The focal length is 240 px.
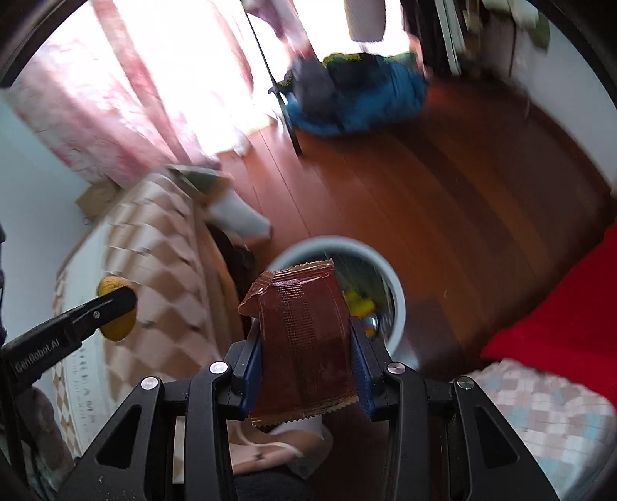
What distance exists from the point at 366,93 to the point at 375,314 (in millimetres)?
758

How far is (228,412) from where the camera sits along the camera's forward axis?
63 millimetres

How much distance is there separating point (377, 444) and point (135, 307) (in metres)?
0.644

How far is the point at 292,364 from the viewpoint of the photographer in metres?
0.100

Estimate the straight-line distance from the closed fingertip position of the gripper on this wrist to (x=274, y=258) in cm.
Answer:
63.9

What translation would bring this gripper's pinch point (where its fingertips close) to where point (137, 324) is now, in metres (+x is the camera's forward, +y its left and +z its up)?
(0.128, 0.232, -0.049)

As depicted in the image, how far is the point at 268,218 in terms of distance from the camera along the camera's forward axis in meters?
0.825

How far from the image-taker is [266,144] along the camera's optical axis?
100.4cm

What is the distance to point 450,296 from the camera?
56.7 centimetres

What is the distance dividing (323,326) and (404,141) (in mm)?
950

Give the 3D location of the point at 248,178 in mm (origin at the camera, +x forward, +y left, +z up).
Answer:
(941, 245, 353)

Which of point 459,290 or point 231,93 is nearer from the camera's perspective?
point 459,290

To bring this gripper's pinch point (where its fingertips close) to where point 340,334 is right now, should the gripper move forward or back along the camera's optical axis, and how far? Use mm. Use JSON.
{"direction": "back", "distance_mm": 26}

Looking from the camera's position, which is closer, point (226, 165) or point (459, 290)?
point (459, 290)

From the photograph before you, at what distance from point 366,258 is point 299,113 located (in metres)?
0.693

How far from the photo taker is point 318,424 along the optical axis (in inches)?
15.35

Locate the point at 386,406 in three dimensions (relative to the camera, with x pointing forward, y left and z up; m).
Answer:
(0.063, -0.026, -0.046)

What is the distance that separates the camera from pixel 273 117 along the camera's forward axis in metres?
1.055

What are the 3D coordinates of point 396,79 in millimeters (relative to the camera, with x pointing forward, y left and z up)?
(646, -333, 684)

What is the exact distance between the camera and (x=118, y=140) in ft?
2.129

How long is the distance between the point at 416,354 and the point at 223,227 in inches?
25.21

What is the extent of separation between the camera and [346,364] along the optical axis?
0.102 m

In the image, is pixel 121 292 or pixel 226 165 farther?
pixel 226 165

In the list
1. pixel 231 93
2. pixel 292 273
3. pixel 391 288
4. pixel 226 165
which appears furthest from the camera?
pixel 226 165

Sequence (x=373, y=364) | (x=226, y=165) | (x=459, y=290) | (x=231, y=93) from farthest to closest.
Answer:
(x=226, y=165) > (x=231, y=93) > (x=459, y=290) > (x=373, y=364)

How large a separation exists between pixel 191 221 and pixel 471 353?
0.760 m

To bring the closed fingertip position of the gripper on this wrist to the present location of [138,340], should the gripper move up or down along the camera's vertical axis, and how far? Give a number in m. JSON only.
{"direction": "down", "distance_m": 0.068}
